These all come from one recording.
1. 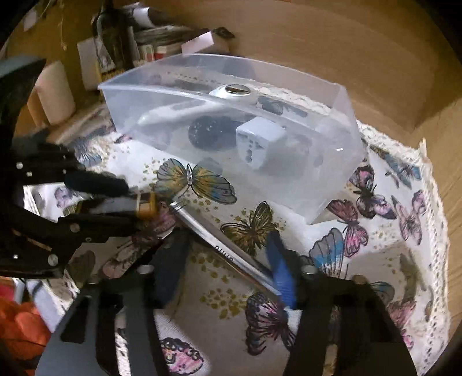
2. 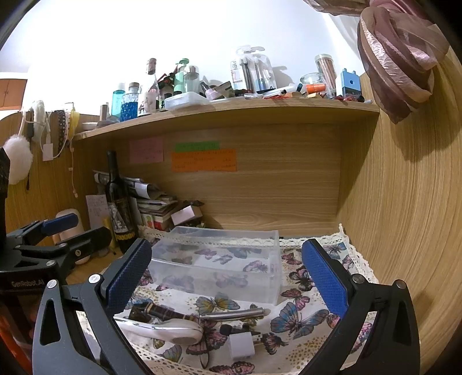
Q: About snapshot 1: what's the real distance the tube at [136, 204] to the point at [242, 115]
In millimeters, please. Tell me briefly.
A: Close to 98 millimetres.
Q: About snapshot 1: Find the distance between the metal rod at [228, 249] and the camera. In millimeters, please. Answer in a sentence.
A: The camera is 107 millimetres from the metal rod at [228, 249].
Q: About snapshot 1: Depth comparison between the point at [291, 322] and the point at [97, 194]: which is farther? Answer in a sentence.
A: The point at [97, 194] is deeper.
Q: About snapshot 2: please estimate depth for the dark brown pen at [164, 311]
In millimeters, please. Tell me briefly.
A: About 229 millimetres.
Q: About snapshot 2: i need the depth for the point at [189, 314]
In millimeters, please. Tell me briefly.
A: Depth: 246 millimetres.
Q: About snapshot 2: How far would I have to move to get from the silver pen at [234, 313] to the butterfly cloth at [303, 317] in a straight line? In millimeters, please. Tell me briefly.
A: Around 116 millimetres, point to point.
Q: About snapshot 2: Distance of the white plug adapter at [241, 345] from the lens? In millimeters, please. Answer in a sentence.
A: It's roughly 162 millimetres from the lens.
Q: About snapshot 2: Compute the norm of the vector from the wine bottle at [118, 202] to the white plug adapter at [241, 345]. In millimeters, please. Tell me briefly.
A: 417 millimetres or so.
